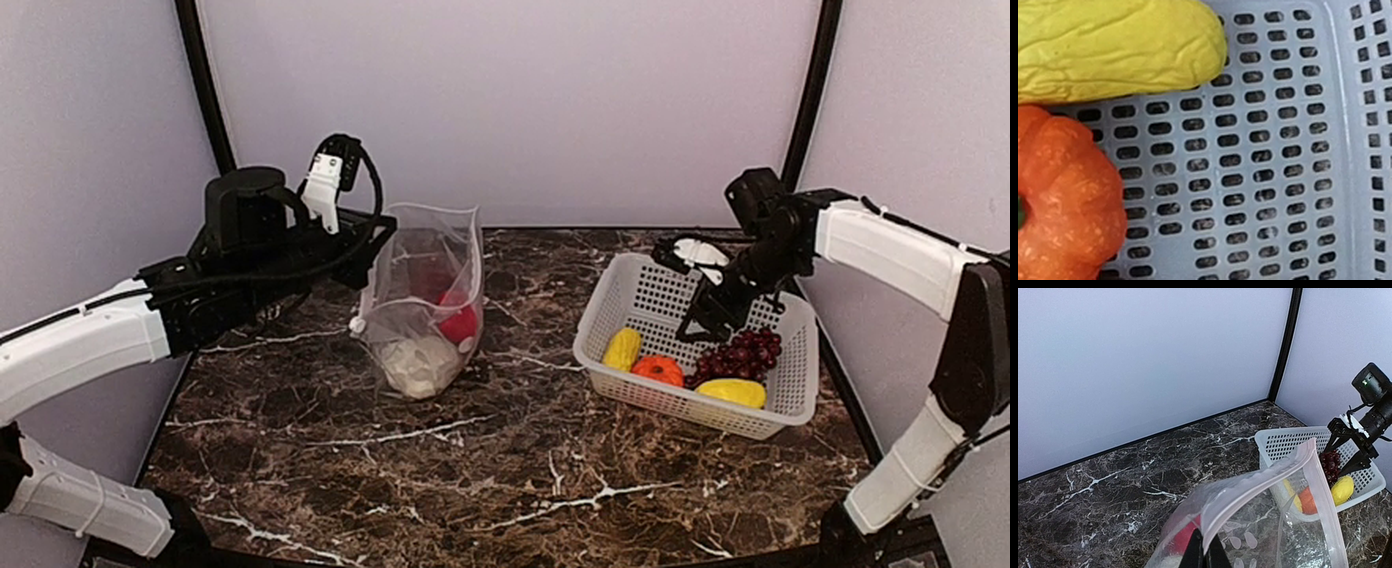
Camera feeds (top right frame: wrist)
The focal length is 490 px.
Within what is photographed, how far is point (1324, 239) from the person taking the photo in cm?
24.9

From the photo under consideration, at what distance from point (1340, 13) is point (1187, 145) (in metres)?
0.101

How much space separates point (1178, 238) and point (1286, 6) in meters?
0.125

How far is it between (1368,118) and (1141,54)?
0.119m

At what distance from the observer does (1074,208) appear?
0.533 feet

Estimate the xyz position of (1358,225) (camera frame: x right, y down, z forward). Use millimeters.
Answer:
(80, 44, 242)

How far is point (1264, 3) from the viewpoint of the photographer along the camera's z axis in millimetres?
234

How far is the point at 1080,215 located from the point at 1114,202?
1.7 cm

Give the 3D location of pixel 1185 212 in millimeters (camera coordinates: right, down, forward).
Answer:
(-9, 34, 227)

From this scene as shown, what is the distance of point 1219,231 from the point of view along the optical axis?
0.231m

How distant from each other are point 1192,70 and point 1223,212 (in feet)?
0.244

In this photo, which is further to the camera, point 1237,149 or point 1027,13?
point 1237,149

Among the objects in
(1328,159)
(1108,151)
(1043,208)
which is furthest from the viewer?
(1328,159)

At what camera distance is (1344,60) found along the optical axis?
239 millimetres

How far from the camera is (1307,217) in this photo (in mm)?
240

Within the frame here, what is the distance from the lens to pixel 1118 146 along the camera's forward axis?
22.0 centimetres

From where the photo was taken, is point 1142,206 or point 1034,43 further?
point 1142,206

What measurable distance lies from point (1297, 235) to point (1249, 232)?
1.01 inches

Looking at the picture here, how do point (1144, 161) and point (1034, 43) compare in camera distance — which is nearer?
point (1034, 43)

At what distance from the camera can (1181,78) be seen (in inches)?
7.58

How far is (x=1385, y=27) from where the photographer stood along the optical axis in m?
0.212

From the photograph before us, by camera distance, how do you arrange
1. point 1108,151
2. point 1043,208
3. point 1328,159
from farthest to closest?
point 1328,159, point 1108,151, point 1043,208

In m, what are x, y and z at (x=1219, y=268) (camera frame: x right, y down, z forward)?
(0.008, 0.062, 0.231)
